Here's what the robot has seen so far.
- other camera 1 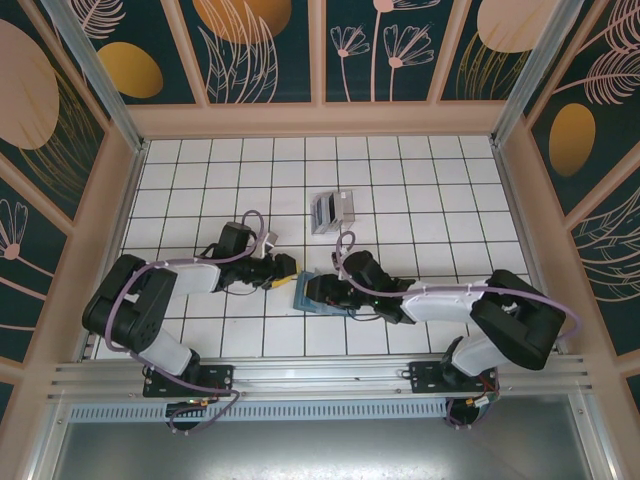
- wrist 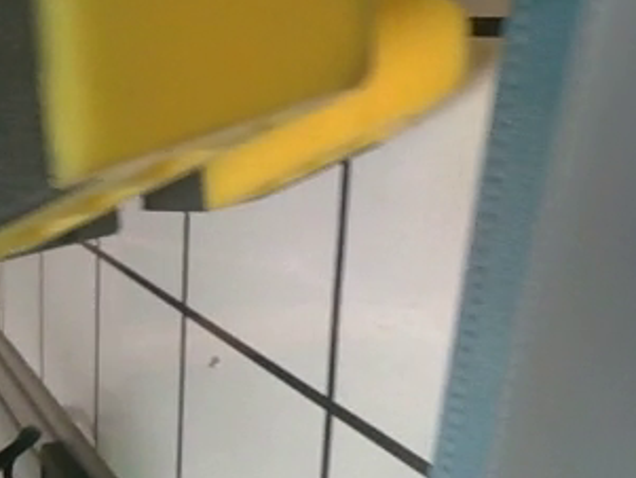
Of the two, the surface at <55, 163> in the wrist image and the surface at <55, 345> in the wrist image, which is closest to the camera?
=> the surface at <55, 163> in the wrist image
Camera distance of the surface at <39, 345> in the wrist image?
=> Around 20 inches.
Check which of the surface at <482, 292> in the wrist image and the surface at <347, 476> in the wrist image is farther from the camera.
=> Looks like the surface at <347, 476> in the wrist image.
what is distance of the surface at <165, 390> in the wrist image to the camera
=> The camera is 13 inches from the surface at <165, 390> in the wrist image.
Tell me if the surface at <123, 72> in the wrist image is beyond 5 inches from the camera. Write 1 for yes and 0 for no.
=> 0
